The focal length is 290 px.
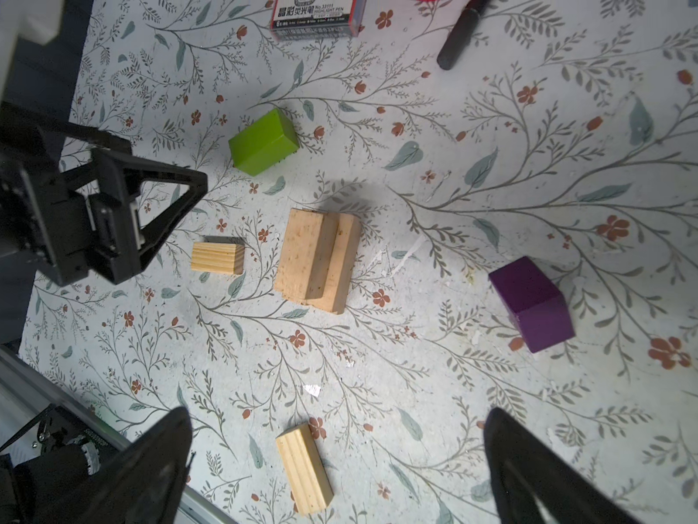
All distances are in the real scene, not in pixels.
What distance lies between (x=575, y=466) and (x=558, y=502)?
0.177 meters

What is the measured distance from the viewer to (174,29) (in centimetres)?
37.0

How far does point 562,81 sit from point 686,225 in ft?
0.384

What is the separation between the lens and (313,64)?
0.291m

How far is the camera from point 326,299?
9.33 inches

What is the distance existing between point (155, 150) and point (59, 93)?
304 millimetres

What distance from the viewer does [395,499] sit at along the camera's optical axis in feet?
0.774

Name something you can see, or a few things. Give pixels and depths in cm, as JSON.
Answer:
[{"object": "purple block", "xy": [530, 304], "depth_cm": 18.8}]

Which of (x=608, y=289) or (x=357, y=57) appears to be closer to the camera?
(x=608, y=289)

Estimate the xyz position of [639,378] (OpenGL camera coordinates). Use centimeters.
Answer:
(18.0, -6.7, -19.0)

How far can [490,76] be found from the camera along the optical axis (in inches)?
9.10

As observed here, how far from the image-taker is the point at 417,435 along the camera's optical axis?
233 millimetres

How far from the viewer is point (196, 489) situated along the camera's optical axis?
0.306m

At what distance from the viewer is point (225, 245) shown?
0.298 metres

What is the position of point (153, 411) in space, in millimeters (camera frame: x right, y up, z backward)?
(-227, -163, -337)

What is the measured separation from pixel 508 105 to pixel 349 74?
142mm

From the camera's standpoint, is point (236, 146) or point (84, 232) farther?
point (236, 146)

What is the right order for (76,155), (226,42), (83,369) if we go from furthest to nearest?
(76,155) → (83,369) → (226,42)
